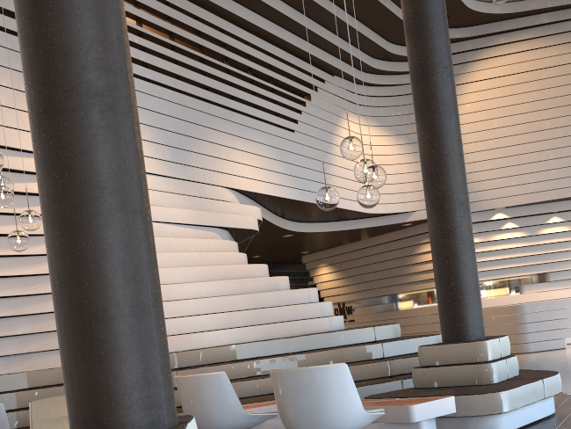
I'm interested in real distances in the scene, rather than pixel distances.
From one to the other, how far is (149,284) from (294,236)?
12026mm

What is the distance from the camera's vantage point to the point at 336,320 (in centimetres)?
876

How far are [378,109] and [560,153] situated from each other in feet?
11.1

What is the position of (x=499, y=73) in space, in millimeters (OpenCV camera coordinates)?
(3878, -2521, 14433)

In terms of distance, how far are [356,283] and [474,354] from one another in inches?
452

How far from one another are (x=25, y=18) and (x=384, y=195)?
12011 mm

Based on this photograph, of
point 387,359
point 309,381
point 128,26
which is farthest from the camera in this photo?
point 128,26

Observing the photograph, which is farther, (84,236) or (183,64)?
(183,64)

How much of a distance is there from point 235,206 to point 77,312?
24.9 ft

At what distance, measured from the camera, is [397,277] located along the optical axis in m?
16.4

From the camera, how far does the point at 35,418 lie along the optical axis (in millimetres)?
4709

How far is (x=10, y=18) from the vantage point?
24.4ft

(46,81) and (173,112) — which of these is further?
(173,112)

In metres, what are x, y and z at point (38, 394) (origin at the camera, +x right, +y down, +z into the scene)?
(-2.37, 1.71, 7.36)

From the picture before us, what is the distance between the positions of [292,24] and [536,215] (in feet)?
19.6

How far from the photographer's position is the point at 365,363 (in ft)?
25.5

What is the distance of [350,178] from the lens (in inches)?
539

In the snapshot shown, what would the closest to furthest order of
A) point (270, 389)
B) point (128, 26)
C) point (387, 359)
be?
point (270, 389)
point (387, 359)
point (128, 26)

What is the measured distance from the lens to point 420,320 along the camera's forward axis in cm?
1600

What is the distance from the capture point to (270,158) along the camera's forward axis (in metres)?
11.2

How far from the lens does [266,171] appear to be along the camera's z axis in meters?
11.1

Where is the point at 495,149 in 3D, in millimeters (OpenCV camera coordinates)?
(3838, -1165, 14324)

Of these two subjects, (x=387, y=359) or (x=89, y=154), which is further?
(x=387, y=359)
